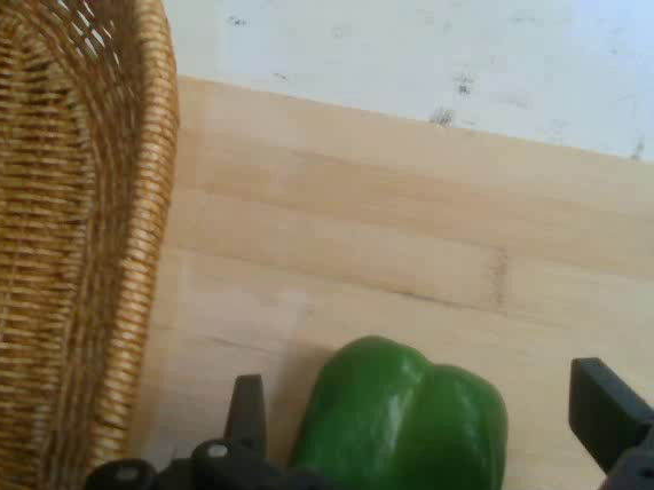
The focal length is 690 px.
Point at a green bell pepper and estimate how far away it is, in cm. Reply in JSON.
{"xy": [400, 426], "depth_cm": 19.3}
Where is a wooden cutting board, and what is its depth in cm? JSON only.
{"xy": [329, 226], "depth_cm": 26.7}
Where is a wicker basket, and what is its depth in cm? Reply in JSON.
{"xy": [47, 194], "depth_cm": 26.7}
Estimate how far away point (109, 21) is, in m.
0.25
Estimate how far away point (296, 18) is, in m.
0.29
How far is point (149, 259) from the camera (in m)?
0.19
